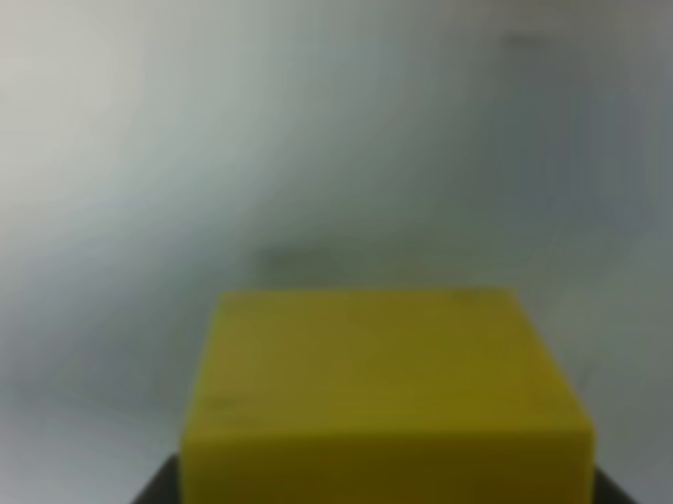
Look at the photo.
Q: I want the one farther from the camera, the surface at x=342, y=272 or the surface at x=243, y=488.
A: The surface at x=342, y=272.
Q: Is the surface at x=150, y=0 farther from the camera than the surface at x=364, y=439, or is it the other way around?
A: The surface at x=150, y=0.
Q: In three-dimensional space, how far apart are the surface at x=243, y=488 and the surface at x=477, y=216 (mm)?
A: 73 millimeters.
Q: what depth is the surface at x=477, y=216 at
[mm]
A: 150 millimeters.
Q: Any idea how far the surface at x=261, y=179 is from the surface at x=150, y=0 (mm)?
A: 31 millimeters.
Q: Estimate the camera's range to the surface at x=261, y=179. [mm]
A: 144 millimeters.
